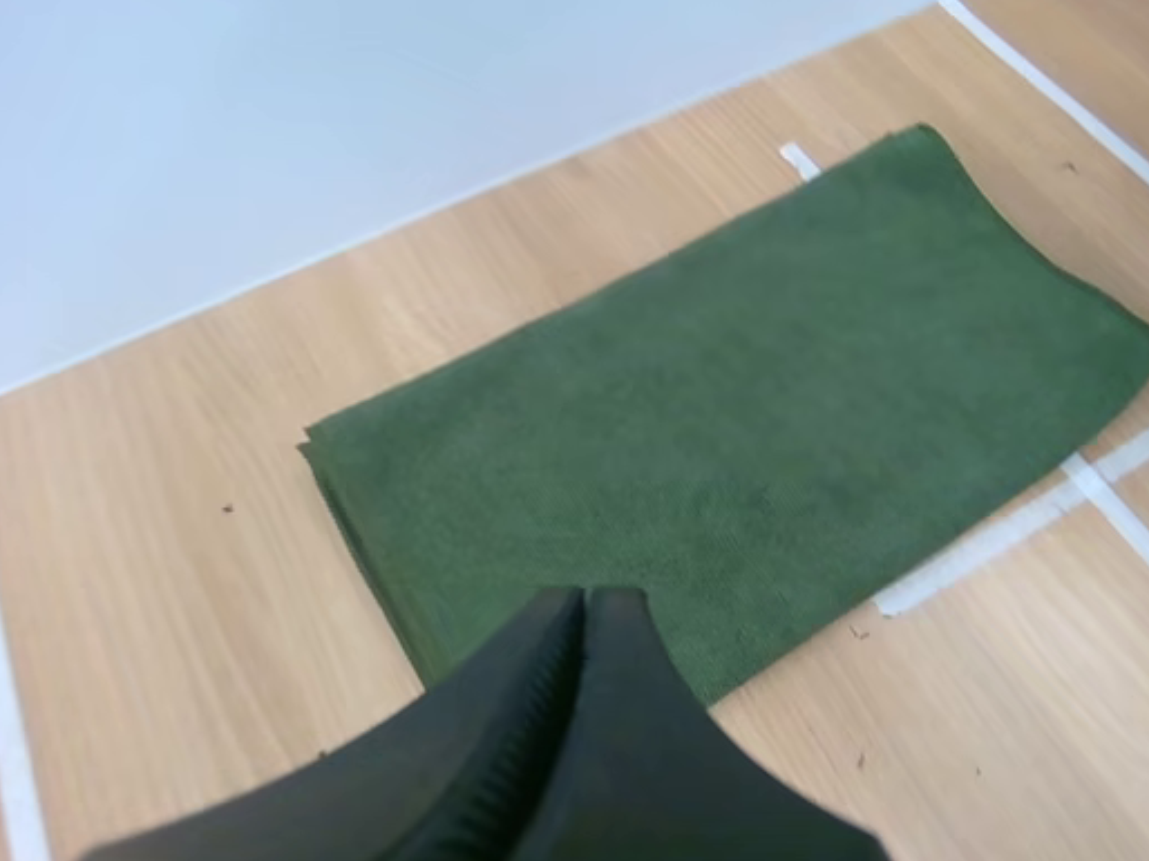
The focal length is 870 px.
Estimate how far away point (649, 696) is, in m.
0.086
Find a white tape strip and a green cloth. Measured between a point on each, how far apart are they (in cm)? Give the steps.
White tape strip: at (10, 754), depth ≈ 33.5 cm
Green cloth: at (770, 419), depth ≈ 39.6 cm
Difference in the image plane ≈ 32.8 cm
Depth difference = 39.6 − 33.5 = 6.1 cm
Total distance = √(difference in the image plane² + depth difference²) = √(32.8² + 6.1²) = 33.4 cm
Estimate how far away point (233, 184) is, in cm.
39.4
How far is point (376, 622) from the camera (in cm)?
36.2
